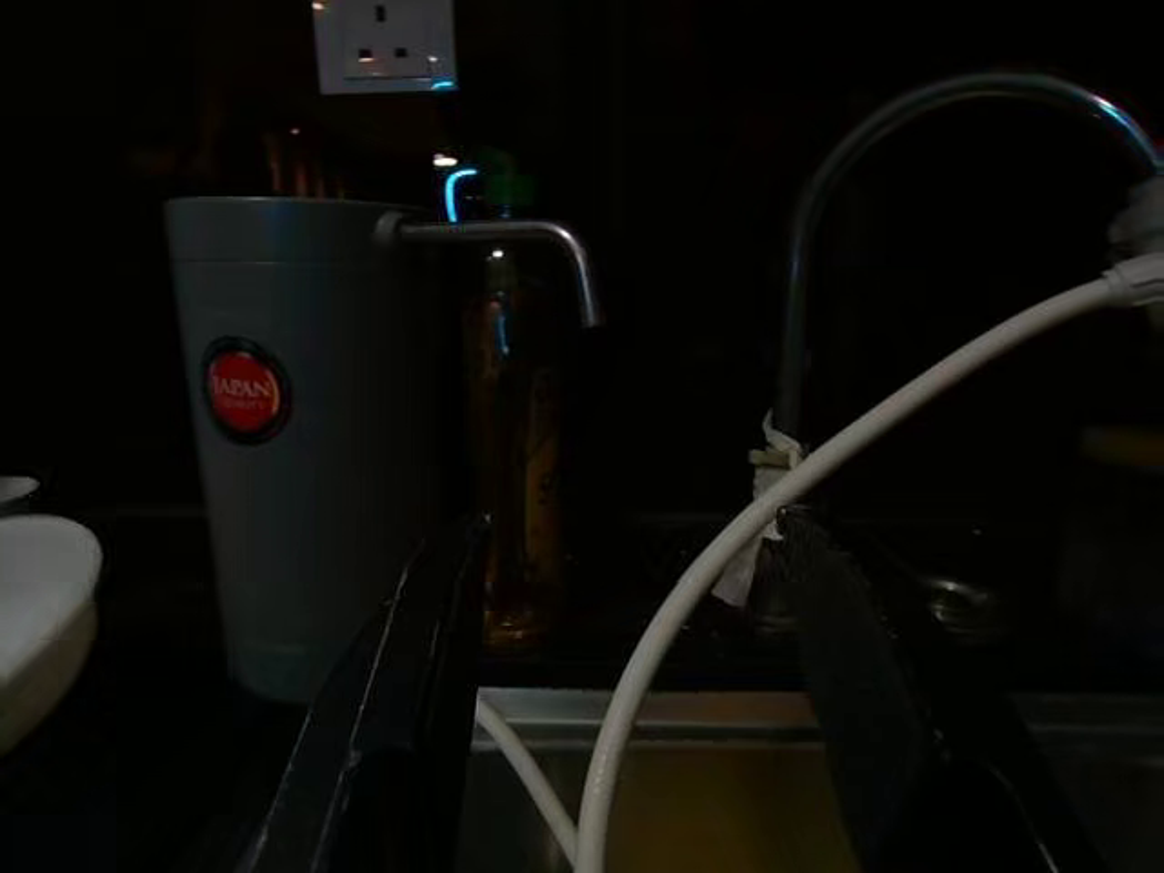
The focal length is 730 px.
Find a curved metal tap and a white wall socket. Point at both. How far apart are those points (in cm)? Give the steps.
Curved metal tap: at (948, 91), depth ≈ 33.8 cm
White wall socket: at (382, 39), depth ≈ 42.7 cm
Gap in the image plane ≈ 29.4 cm
Depth gap = 42.7 - 33.8 = 8.9 cm
Distance = sqrt(gap in the image plane^2 + depth gap^2) = sqrt(29.4^2 + 8.9^2) = 30.7 cm
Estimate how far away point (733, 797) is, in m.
0.37
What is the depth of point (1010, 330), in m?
0.29
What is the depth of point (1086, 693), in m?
0.39
